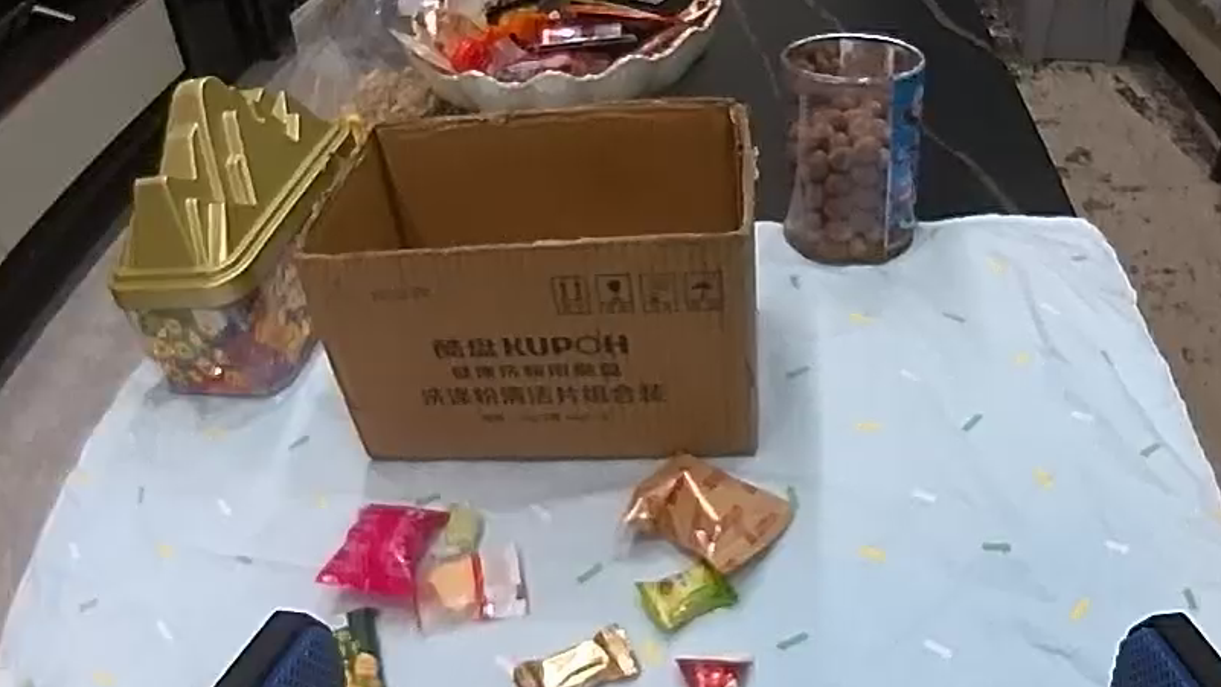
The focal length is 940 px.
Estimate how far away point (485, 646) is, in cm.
44.5
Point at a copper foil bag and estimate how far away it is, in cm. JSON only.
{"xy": [712, 511], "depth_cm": 46.0}
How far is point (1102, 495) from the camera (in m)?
0.494
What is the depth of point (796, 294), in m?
0.648
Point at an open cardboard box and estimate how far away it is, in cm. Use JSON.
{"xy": [549, 297], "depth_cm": 45.6}
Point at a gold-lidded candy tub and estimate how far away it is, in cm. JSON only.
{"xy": [229, 267], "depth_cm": 53.7}
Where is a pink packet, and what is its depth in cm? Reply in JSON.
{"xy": [381, 549], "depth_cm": 45.9}
